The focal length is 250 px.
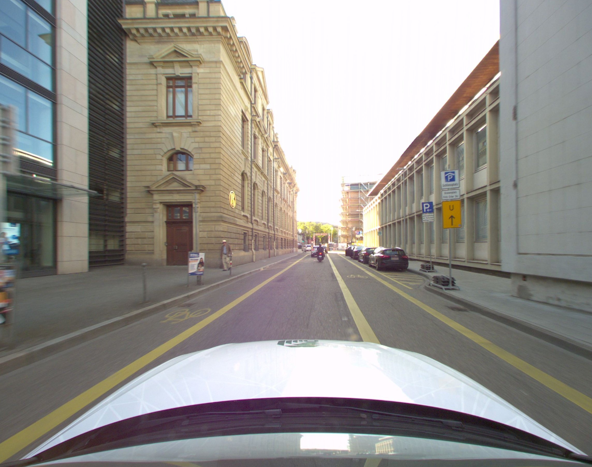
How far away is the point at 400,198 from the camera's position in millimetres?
27514

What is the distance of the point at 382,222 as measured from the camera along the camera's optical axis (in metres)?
35.3

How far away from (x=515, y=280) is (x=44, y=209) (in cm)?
4209

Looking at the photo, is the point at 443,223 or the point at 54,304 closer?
the point at 54,304

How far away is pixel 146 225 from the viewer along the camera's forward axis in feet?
52.0

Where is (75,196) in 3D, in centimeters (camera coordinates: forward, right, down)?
(1190, -1042, -172)

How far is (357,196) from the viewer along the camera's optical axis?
70714 mm

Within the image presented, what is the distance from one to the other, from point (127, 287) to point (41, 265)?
13658 millimetres

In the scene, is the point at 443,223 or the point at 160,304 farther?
the point at 443,223

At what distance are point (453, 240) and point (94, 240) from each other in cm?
2161

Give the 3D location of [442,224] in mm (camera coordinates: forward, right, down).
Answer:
(8071, 4672, -262)

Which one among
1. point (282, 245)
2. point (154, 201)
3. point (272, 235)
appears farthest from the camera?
point (282, 245)

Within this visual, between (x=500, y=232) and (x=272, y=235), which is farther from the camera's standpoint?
(x=272, y=235)

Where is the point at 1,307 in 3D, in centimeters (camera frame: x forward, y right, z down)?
(358, -429, 107)

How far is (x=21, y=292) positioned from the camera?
373cm

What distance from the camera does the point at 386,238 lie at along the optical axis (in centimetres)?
3317

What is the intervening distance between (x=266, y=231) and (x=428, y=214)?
60.8ft

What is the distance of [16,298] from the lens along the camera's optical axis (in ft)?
12.0

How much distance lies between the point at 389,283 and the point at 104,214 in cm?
1582

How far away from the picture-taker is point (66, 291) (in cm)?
692

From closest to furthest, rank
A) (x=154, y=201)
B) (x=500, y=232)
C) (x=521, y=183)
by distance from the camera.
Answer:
(x=521, y=183), (x=500, y=232), (x=154, y=201)

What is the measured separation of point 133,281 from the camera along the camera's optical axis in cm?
905

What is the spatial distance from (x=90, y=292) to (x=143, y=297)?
171 cm
